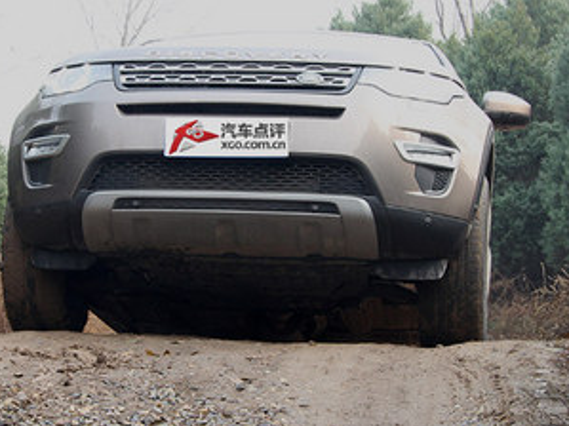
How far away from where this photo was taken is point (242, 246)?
5.58 m

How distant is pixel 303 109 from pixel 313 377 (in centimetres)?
127

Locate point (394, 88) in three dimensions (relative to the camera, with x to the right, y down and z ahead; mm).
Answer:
(533, -603, 5708)

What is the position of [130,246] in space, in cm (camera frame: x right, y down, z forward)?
(-76, 16, 567)

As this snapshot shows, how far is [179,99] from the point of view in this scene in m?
5.57

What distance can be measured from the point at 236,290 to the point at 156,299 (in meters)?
0.65

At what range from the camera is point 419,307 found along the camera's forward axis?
625cm

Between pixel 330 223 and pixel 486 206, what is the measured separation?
114 centimetres

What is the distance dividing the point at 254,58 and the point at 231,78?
19 centimetres

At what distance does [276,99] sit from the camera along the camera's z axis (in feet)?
18.2

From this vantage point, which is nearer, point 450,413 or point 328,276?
point 450,413

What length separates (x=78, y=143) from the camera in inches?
220

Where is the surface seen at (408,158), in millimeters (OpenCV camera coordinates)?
(582, -254, 5533)

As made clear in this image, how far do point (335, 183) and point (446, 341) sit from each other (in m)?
1.29

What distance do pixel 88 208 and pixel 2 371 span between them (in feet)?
2.90

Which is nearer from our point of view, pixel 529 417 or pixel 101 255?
pixel 529 417

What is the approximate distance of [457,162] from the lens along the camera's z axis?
5682 mm

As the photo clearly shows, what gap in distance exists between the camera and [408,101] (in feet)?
18.6

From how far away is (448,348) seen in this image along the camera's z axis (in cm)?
601

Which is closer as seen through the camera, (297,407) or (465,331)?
(297,407)

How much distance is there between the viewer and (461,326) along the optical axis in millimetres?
6190
